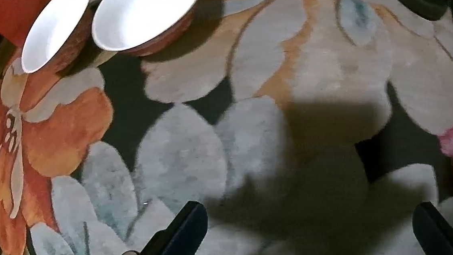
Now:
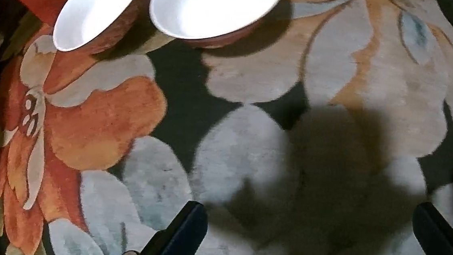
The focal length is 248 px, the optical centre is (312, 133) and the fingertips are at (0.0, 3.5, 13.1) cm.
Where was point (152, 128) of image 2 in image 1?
[103, 133]
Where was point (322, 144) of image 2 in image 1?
[248, 136]
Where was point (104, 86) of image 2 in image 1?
[66, 100]
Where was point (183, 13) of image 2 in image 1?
[124, 26]
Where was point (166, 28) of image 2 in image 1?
[103, 43]
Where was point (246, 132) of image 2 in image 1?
[177, 131]
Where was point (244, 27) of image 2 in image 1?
[164, 32]
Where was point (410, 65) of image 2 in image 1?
[348, 47]
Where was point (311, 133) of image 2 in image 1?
[237, 126]
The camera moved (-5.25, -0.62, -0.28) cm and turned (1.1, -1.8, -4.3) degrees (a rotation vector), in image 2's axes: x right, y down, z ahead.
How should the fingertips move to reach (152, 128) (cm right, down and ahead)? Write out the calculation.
Match in image 1: (103, 133)
Lens distortion: too large to triangulate
Depth by eye ~ 17.3 cm
Right of the camera ~ -13.2 cm
Down from the camera ~ -0.5 cm
From the fingertips = (right, down, depth) - fingertips = (-13.2, -0.5, 17.3) - (0.0, 3.5, 13.1) = (-13.2, -4.0, 4.2) cm
Between the fingers? no
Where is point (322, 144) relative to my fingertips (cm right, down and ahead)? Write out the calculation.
Match in image 1: (248, 136)
Lens distortion: small
With the camera's turn undone = (248, 136) rotated by (-1.1, 1.8, 4.3) degrees = (256, 136)
Shift in x = 256 - 322 = -66 px
Pixels from centre = 256 - 312 = -56 px
Depth = (focal length * move right - pixels from centre * move ahead) / shift = (248 * (-5.25) - (-56) * (-0.28)) / (-66) = (-1302 - 15.68) / (-66) = -1317.68 / (-66) = 20.0 cm
Right of the camera = (x - centre x) * depth / focal length = (322 - 312) * 20.0 / 248 = 0.8 cm
Down from the camera = (y - centre y) * depth / focal length = (144 - 133) * 20.0 / 248 = 0.9 cm
From the fingertips = (right, down, depth) - fingertips = (0.8, 0.9, 20.0) - (0.0, 3.5, 13.1) = (0.8, -2.6, 6.9) cm
Between the fingers? no
